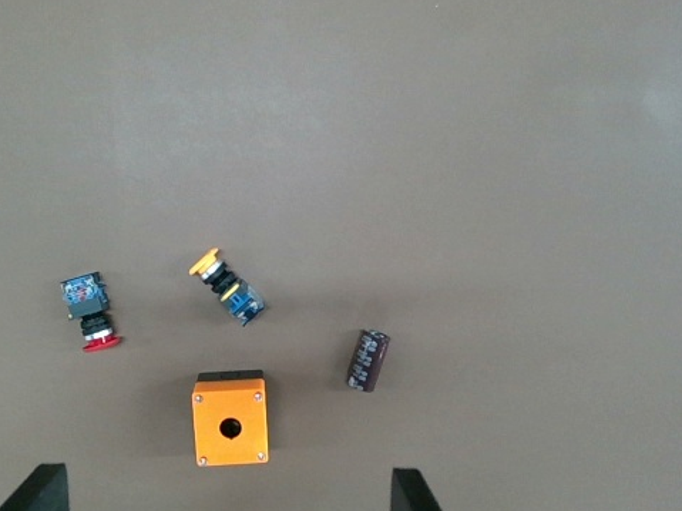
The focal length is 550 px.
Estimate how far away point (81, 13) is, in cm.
53.7
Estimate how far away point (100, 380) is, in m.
0.596
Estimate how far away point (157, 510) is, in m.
0.622
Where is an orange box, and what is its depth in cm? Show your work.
Position in the image: (228, 399)
Endpoints: (227, 371), (232, 465)
Size in pixels = √((232 - 227)² + (465 - 371)²) = 94 px
True size ≈ 9.5 cm
Depth = focal length × true size / size in pixels = 550 × 9.5 / 94 = 55.6 cm
